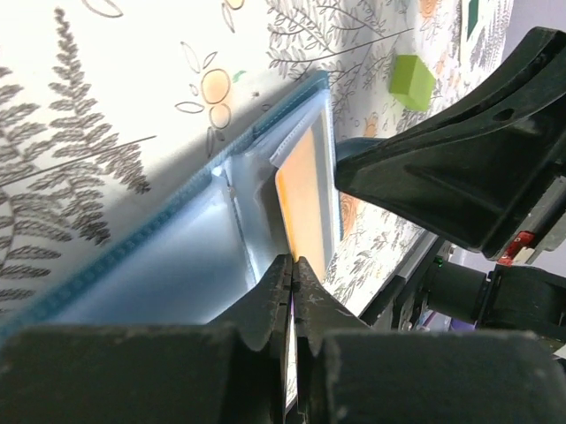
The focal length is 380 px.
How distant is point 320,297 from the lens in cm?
9.8

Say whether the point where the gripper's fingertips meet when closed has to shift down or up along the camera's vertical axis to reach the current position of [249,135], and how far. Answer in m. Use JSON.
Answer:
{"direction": "up", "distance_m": 0.048}

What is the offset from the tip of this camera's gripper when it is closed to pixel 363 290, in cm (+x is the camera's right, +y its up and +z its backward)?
(6.1, -4.2, -15.0)

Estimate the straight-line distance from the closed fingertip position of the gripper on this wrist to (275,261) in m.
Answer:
0.018

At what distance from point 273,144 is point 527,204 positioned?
0.381 ft

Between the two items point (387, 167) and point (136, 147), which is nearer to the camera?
point (136, 147)

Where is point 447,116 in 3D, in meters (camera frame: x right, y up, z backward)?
(0.081, 0.047, -0.183)

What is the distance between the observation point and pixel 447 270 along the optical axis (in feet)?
1.421

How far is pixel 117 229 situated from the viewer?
109 mm

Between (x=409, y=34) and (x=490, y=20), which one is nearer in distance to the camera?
(x=409, y=34)

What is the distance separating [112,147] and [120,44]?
0.026 metres

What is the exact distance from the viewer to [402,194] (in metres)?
0.180

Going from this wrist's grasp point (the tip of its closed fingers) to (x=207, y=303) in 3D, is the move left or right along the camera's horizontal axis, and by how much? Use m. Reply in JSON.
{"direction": "left", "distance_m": 0.029}

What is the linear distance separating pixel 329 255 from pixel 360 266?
3.67 inches

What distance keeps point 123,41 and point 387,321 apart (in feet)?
1.143

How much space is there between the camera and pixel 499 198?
169 mm

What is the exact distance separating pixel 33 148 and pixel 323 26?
0.127 m

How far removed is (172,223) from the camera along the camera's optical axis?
11.7cm

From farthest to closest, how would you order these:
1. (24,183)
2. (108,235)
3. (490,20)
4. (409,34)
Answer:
1. (490,20)
2. (409,34)
3. (108,235)
4. (24,183)

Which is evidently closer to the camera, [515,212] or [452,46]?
[515,212]

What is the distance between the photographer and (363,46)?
0.200 metres

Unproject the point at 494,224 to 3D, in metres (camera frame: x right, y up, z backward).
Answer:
(0.098, -0.006, -0.171)

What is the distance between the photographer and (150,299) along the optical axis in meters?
0.113

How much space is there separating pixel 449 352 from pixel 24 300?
0.326ft

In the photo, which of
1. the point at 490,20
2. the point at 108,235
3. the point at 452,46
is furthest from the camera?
the point at 490,20

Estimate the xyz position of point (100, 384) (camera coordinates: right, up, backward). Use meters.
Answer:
(-0.015, -0.014, -0.031)

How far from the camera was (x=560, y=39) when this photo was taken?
165 mm
